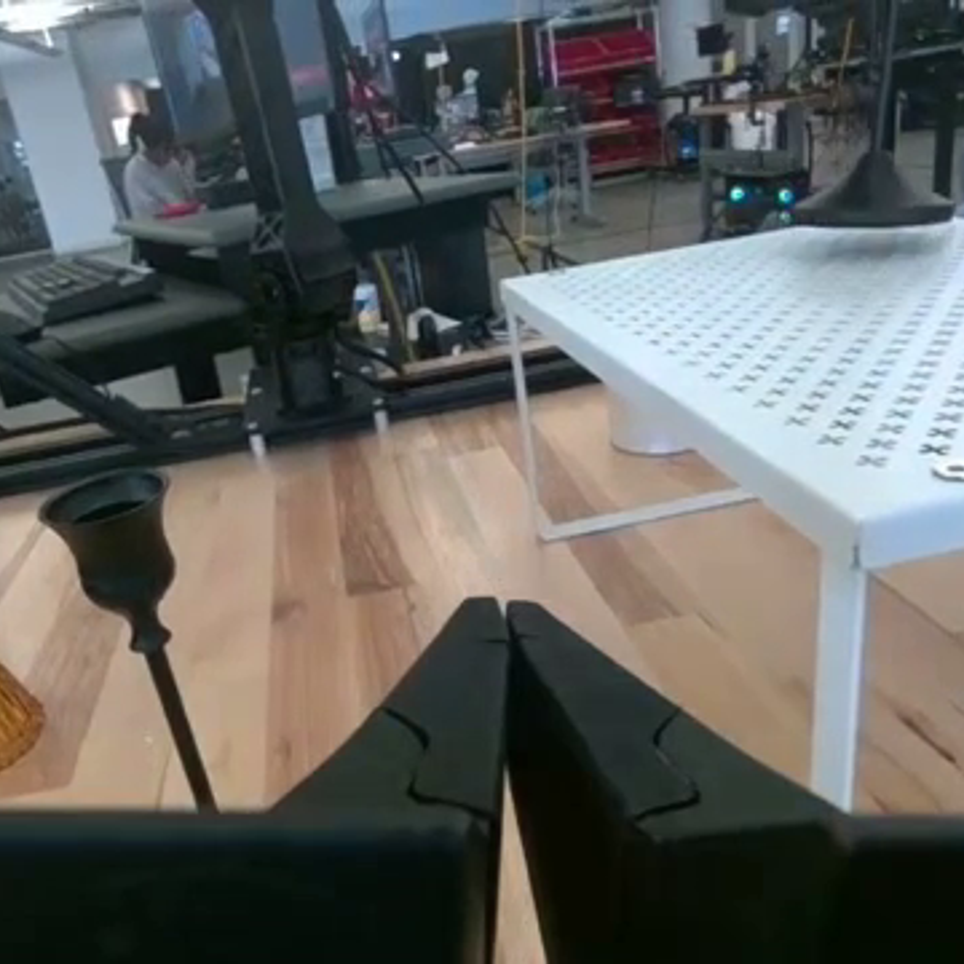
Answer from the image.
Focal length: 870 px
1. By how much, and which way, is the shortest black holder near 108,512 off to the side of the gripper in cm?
8.6 left
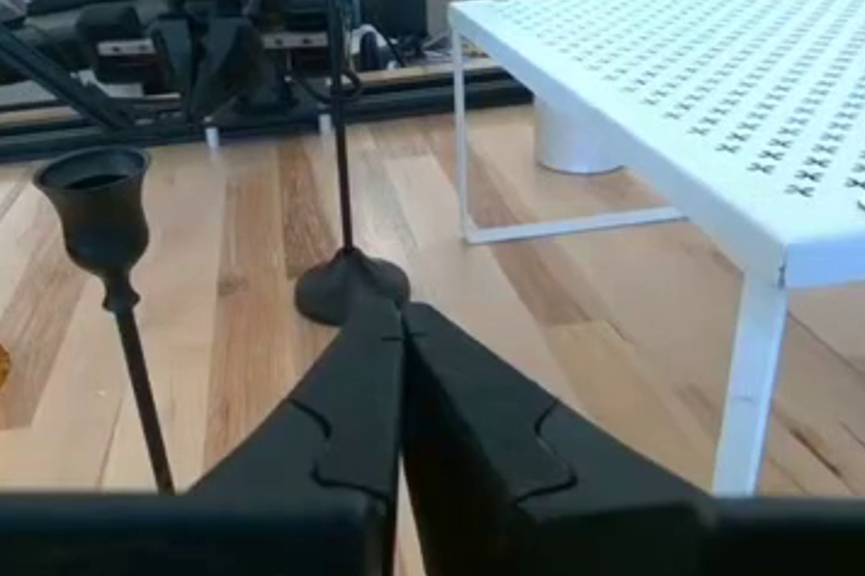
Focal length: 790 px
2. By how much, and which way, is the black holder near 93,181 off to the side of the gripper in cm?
7.4 left
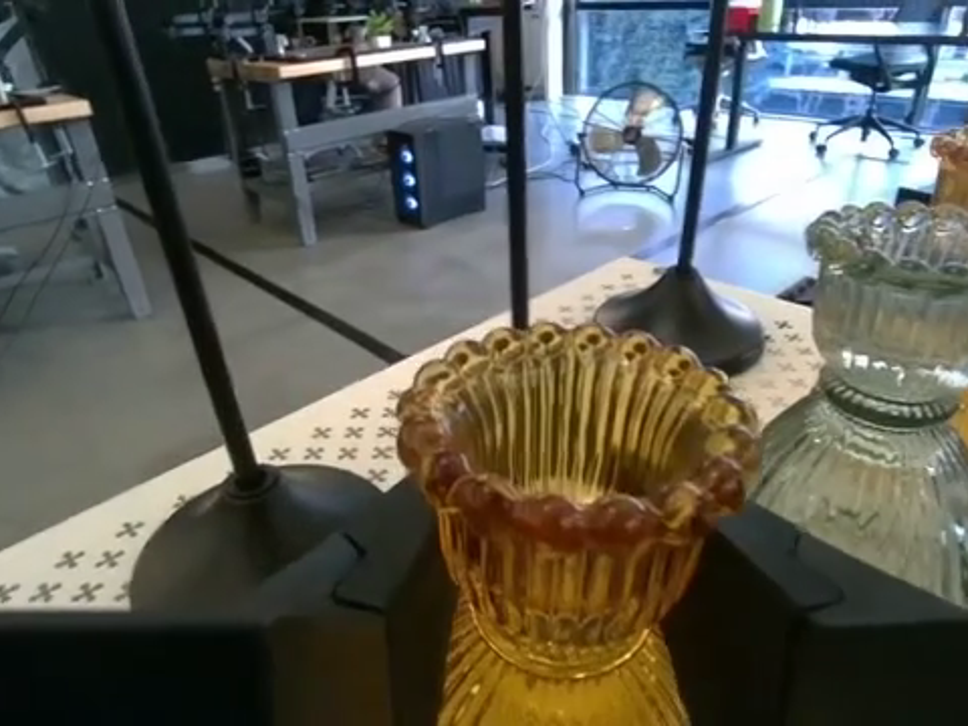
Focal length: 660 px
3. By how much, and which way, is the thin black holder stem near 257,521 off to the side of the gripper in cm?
6.8 left
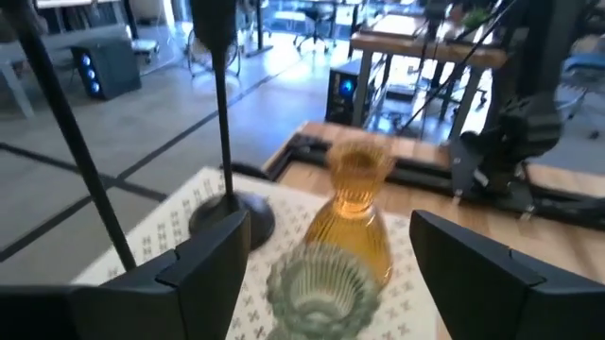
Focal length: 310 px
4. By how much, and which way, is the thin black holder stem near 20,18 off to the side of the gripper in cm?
9.7 left
